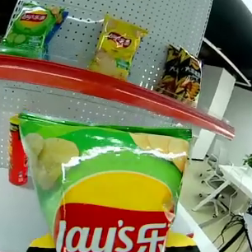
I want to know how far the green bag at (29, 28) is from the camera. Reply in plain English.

From the viewpoint of this photo, the green bag at (29, 28) is 31.2cm away.

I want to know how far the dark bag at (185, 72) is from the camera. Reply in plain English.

From the viewpoint of this photo, the dark bag at (185, 72) is 55.0cm away.

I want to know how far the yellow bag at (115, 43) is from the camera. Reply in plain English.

From the viewpoint of this photo, the yellow bag at (115, 43) is 42.8cm away.

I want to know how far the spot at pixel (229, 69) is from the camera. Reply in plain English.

From the viewpoint of this photo, the spot at pixel (229, 69) is 405.4cm away.

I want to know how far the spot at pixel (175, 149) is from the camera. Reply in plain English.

From the viewpoint of this photo, the spot at pixel (175, 149) is 8.3cm away.

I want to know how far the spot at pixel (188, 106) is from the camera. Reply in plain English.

From the viewpoint of this photo, the spot at pixel (188, 106) is 36.6cm away.

